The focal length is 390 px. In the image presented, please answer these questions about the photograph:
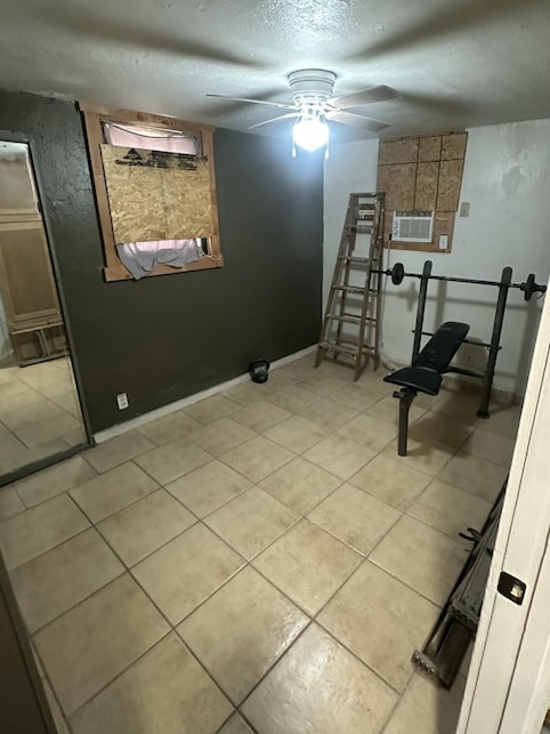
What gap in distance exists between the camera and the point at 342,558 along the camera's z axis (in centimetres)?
199

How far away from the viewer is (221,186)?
320 cm

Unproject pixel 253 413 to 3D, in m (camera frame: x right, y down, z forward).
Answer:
(-0.17, 0.38, 3.36)

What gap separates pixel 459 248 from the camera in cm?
333

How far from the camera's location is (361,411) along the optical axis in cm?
332

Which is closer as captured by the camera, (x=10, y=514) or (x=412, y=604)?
(x=412, y=604)

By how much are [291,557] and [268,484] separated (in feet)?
1.85

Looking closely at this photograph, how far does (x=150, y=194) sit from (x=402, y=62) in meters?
1.91

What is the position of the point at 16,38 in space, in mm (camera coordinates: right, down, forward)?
(-984, -1264, 1465)

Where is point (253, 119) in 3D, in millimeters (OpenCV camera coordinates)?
(-149, -1842, 2748)

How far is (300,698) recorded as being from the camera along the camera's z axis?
4.86 ft

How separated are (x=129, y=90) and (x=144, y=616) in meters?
2.64

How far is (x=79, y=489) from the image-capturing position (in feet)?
8.50

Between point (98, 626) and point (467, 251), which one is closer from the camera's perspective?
point (98, 626)

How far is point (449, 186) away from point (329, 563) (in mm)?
3135

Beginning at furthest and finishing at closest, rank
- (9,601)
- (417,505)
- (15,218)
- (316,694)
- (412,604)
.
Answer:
(15,218) > (417,505) > (412,604) > (316,694) > (9,601)

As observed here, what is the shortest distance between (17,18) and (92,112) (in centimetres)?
121

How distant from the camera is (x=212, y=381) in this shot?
368 centimetres

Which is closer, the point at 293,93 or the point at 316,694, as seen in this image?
the point at 316,694

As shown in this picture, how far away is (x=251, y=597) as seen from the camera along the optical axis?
6.02 feet

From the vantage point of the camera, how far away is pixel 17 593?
6.36 ft

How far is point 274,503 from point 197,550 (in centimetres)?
49

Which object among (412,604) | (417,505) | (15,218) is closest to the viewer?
(412,604)
